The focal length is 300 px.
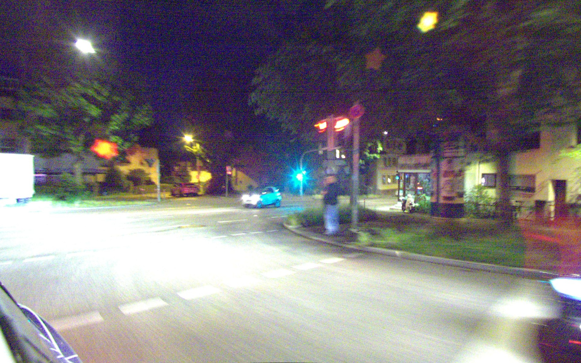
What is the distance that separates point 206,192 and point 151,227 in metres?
25.4

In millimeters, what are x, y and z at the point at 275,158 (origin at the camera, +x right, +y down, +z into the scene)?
(-1655, -3400, 48744)

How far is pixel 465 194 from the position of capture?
12.6 metres

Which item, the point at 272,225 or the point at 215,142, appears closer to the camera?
the point at 272,225

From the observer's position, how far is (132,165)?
52098 mm

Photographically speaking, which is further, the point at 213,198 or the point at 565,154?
the point at 213,198

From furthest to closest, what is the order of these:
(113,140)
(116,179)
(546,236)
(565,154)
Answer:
(116,179), (113,140), (565,154), (546,236)

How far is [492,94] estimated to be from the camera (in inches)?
293

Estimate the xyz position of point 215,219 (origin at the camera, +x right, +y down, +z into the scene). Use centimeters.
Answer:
(-305, 165, 1316)

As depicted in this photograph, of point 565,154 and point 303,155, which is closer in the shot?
point 565,154

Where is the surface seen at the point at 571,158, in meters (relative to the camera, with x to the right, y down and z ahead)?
(12.45, -0.95, 13.17)

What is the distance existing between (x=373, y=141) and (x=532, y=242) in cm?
1345

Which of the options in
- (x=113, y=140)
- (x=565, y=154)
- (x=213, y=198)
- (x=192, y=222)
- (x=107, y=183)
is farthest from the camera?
(x=107, y=183)

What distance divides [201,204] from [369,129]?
14351mm

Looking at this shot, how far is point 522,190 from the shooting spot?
1588cm

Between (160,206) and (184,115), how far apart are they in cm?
2557

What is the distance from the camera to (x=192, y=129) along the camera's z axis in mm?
39736

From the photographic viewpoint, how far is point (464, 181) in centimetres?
1261

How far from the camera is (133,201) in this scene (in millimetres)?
20926

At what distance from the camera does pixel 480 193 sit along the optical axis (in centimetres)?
1694

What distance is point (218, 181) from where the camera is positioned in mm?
39208

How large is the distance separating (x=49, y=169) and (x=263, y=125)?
21058 mm

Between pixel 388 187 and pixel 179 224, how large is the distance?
154 ft
